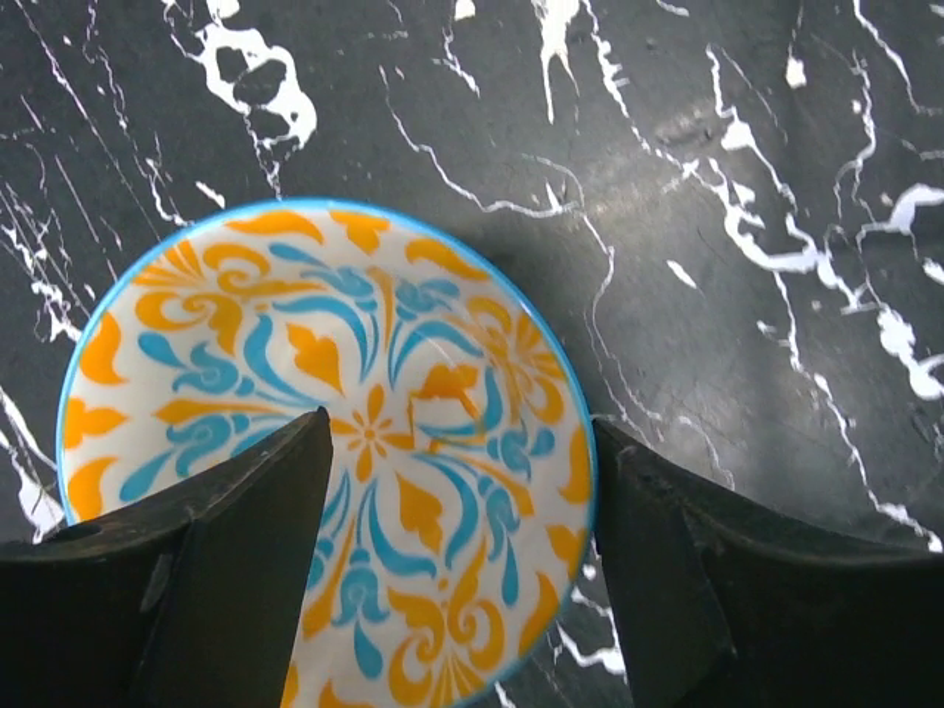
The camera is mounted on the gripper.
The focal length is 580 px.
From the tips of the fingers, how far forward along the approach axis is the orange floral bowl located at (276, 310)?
approx. 1.1 inches
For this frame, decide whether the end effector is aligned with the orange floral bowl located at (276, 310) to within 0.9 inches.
no
